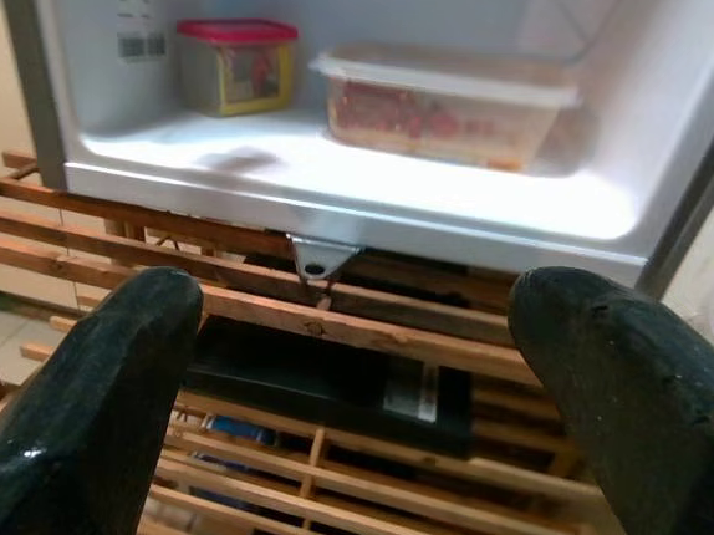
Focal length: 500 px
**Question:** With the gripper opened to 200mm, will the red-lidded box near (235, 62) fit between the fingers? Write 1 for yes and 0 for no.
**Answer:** 1

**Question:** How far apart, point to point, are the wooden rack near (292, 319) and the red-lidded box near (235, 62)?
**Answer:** Roughly 239mm

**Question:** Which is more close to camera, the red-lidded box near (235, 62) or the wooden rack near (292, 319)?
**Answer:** The wooden rack

